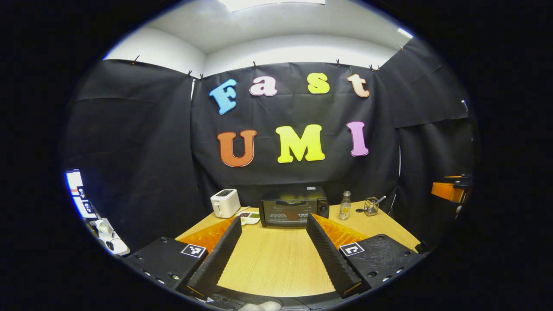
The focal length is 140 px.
Prompt: Looking at this photo, what's the depth of the surface at (230, 203)?
Response: 80.0 cm

Prompt: Which one is more in the foreground, the surface at (211, 203) or the surface at (245, 229)?
Response: The surface at (245, 229)

Prompt: Which has the lower depth value, the surface at (380, 178) or the surface at (227, 79)?
Response: The surface at (380, 178)

Prompt: Let me know the depth of the surface at (354, 109).
Response: 87.3 cm

Prompt: Taking depth into account, what's the distance between the surface at (211, 203) and the surface at (245, 229)?
Response: 56.0 cm

Prompt: What depth does the camera see the surface at (232, 68) at?
Response: 100.8 cm

Prompt: What is the direct line distance between the surface at (232, 68) and the surface at (227, 79)?
Response: 17.5 cm

